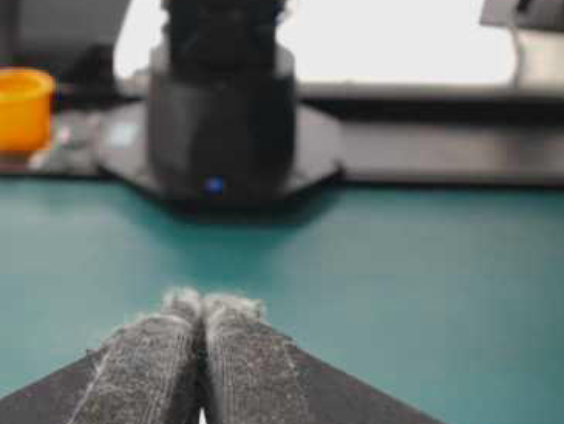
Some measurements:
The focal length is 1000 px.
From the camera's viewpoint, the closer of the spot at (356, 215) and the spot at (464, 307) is the spot at (464, 307).
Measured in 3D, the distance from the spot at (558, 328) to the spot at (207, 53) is 0.322 meters.
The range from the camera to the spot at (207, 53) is 0.765 meters.
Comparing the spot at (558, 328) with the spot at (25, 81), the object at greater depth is the spot at (25, 81).
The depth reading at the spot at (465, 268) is 0.751 meters.
